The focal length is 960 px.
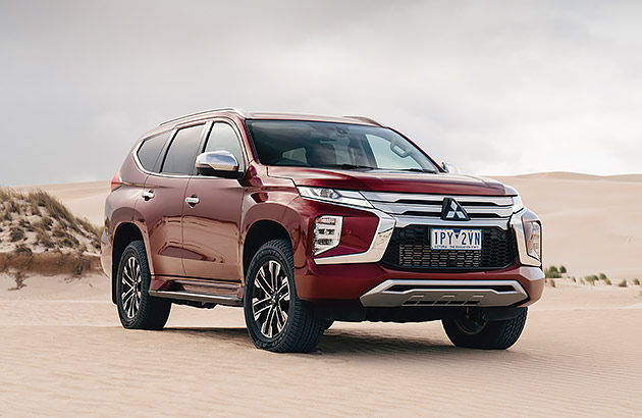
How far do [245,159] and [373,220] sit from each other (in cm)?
167

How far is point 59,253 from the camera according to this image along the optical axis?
23.1m

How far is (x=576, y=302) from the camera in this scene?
2017cm

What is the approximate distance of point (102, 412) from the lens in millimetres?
5508

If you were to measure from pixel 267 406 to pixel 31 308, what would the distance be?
12604 millimetres

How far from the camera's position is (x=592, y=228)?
4216 cm

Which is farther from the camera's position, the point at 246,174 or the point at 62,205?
the point at 62,205

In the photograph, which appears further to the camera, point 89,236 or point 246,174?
point 89,236

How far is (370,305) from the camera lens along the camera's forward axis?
24.3 ft

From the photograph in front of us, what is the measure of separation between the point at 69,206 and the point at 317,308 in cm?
5390

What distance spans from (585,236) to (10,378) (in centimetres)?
3687

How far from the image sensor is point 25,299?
2111cm

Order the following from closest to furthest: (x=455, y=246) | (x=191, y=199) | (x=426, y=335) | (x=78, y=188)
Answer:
(x=455, y=246)
(x=191, y=199)
(x=426, y=335)
(x=78, y=188)

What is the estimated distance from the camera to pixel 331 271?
24.1 feet

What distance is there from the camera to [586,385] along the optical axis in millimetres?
7133

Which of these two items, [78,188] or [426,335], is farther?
[78,188]

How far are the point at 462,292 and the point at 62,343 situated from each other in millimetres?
3517

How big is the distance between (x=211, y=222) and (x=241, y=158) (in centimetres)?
66

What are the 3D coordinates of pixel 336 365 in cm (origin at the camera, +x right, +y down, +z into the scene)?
(12, 122, 743)

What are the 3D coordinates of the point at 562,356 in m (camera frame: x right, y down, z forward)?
(2.25, 1.38, 8.95)

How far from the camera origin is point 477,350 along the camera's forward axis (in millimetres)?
9117

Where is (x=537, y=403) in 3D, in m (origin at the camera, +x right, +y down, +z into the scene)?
(1.41, 1.27, 6.25)

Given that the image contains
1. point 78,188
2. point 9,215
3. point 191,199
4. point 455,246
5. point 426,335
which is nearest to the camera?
point 455,246
